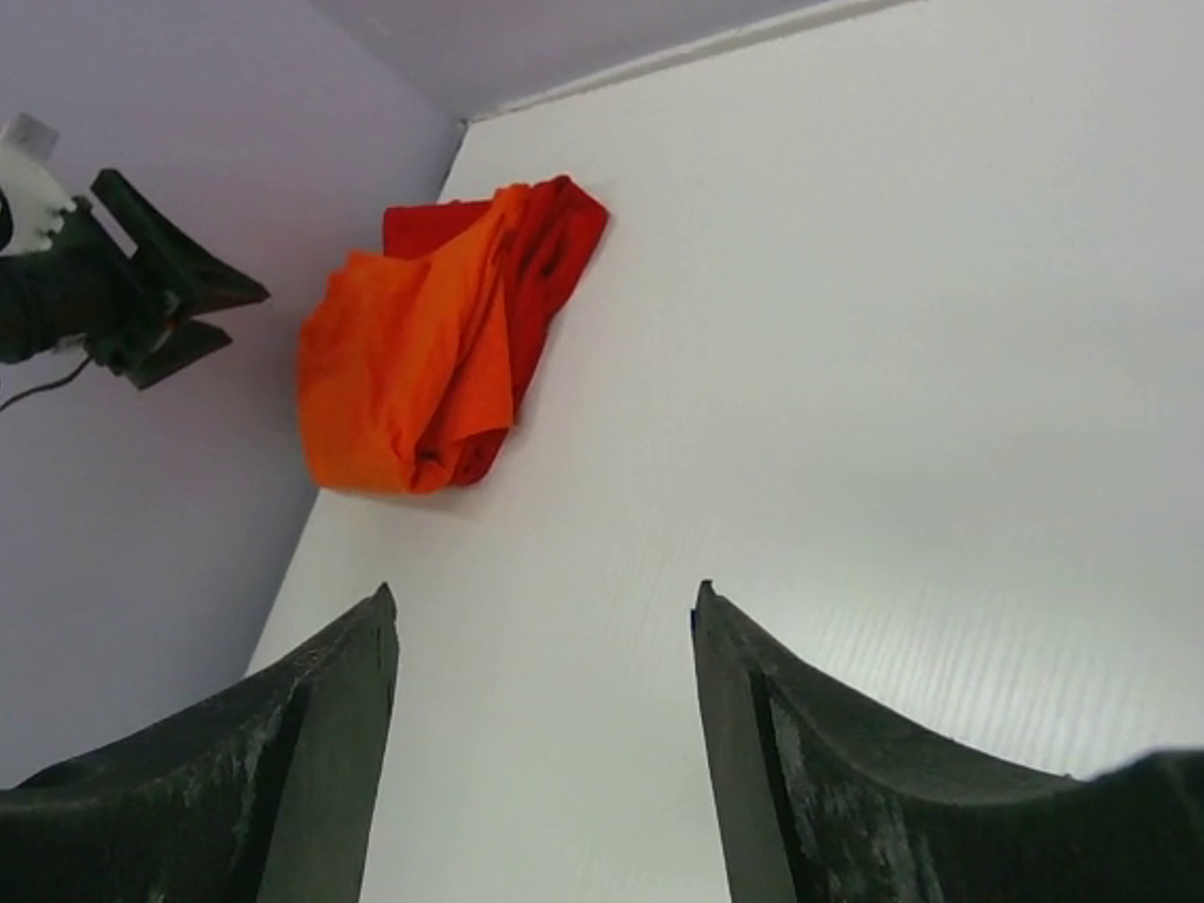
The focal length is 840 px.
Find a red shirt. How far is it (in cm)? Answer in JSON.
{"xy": [554, 238], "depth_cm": 55.3}
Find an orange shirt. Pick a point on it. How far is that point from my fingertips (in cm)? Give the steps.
Where the fingertips would meet: pixel (544, 617), depth ≈ 14.9 cm
Orange shirt: pixel (401, 367), depth ≈ 55.6 cm
Ahead = object depth − fingertip depth = 55.6 − 14.9 = 40.7 cm
Right of the fingertips ≈ -11.2 cm
Down from the fingertips ≈ -11.3 cm
Distance = √(ahead² + right² + down²) = √(40.7² + (-11.2)² + (-11.3)²) = 43.7 cm
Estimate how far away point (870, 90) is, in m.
0.439
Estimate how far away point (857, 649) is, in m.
0.346
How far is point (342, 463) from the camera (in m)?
0.600
